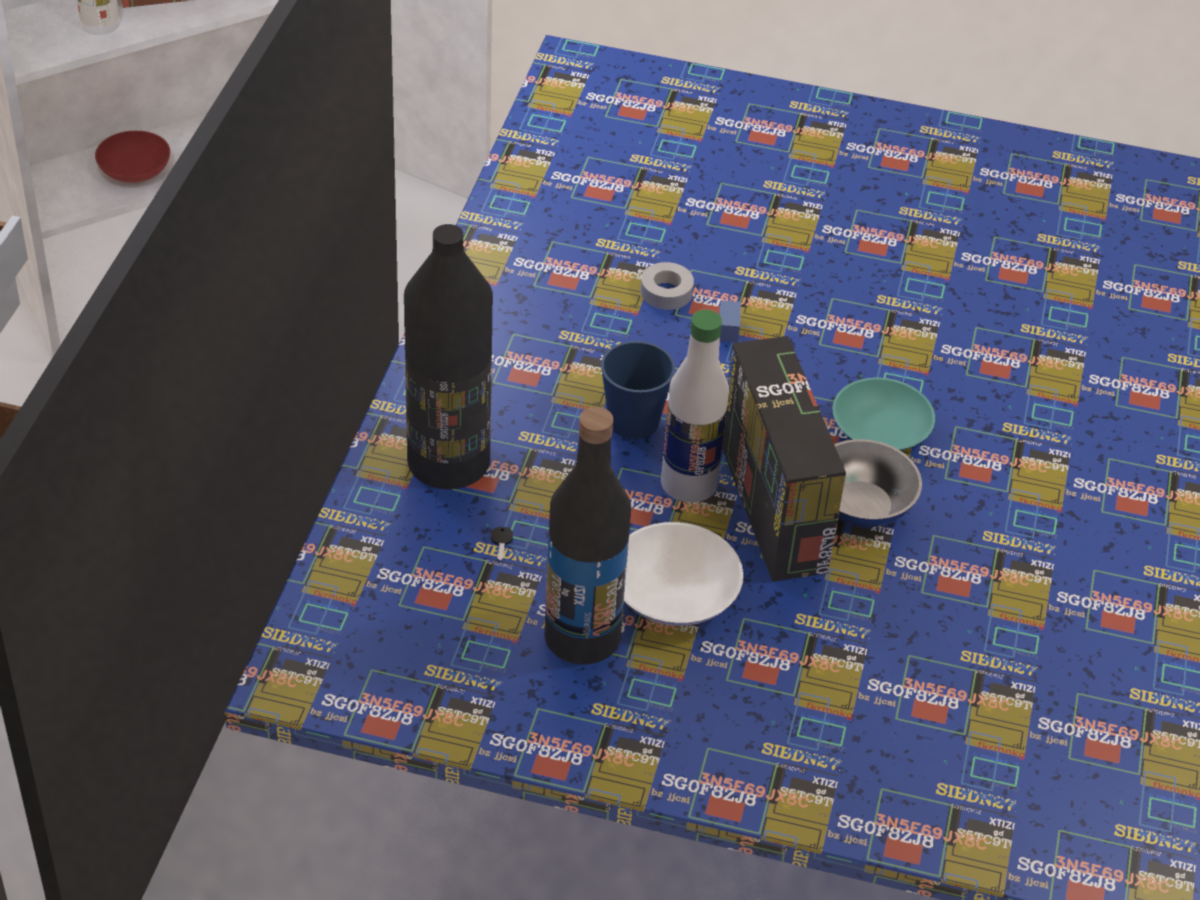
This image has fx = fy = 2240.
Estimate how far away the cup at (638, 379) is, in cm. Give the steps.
Physical size ≈ 10.4 cm
Endpoints: (638, 341), (638, 438)
Apparent size = 438 − 341 = 97 px
Distance from the camera = focal length × physical size / apparent size = 2240 × 10.4 / 97 = 240.2 cm
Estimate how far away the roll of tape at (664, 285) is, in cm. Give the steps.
Physical size ≈ 5.8 cm
Endpoints: (641, 285), (692, 285)
Apparent size = 692 − 641 = 51 px
Distance from the camera = focal length × physical size / apparent size = 2240 × 5.8 / 51 = 254.7 cm
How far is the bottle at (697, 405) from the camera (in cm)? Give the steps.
Physical size ≈ 6.0 cm
Endpoints: (668, 402), (726, 409)
Apparent size = √((726 − 668)² + (409 − 402)²) = 58 px
Distance from the camera = focal length × physical size / apparent size = 2240 × 6.0 / 58 = 231.7 cm
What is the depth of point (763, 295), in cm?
258.0
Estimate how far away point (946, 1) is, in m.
4.14
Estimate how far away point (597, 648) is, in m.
2.17
